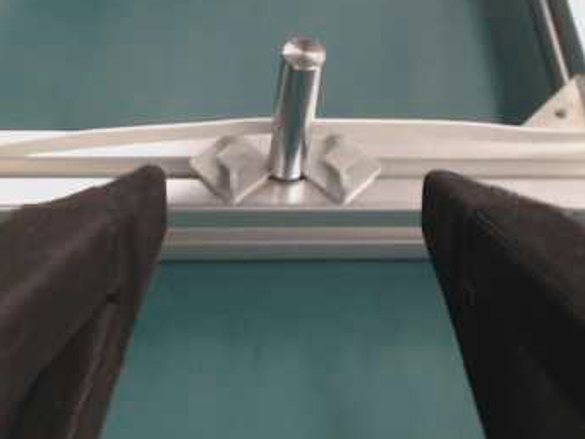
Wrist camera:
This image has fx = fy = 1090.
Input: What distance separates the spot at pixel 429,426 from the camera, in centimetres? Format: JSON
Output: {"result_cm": 33}
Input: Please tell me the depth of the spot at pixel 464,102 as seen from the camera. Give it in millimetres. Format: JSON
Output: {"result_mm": 407}
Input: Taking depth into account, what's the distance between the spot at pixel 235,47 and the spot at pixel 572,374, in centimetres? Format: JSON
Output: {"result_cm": 33}
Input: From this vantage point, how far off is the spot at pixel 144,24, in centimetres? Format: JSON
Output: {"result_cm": 41}
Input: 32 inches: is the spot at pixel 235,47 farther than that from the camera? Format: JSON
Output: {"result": false}
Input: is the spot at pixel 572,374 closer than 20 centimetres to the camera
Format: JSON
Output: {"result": true}
